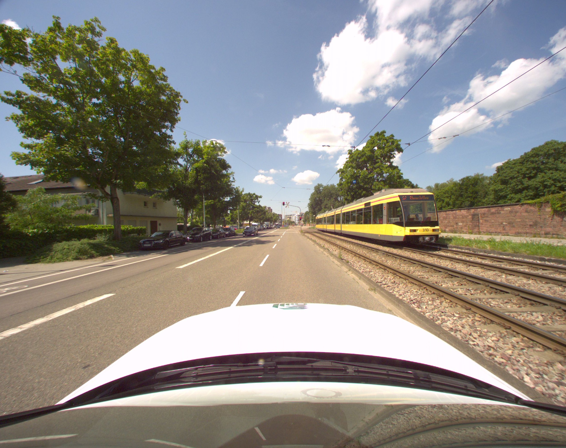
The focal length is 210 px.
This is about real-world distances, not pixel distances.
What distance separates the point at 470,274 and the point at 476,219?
46.7ft

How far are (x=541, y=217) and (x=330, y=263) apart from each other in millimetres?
13725

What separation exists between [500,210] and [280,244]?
1548 cm

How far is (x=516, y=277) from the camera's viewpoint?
5524 mm

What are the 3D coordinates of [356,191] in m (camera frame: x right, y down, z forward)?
(11.43, -5.06, 34.87)

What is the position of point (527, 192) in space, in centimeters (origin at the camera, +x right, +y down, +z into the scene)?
(5076, -633, 4464)

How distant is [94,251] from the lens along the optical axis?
12.9 meters

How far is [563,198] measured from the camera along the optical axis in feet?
36.1

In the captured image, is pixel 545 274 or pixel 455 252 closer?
pixel 545 274

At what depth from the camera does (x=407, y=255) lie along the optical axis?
32.6 ft

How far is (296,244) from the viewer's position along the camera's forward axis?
1587 cm

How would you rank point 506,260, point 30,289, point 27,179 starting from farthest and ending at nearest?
point 27,179, point 506,260, point 30,289

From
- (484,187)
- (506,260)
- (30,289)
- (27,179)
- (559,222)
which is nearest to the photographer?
(30,289)

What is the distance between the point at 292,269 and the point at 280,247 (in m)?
7.42

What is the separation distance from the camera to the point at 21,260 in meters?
11.5

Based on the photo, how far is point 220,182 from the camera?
2771 cm

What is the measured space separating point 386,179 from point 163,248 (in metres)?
34.4

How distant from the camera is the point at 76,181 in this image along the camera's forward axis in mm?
13874

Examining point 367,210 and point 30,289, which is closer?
point 30,289

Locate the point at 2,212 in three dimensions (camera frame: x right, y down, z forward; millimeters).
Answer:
(-15611, -561, 11645)

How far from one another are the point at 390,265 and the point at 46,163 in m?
19.2

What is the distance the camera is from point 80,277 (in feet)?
23.1

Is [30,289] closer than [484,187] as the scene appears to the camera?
Yes
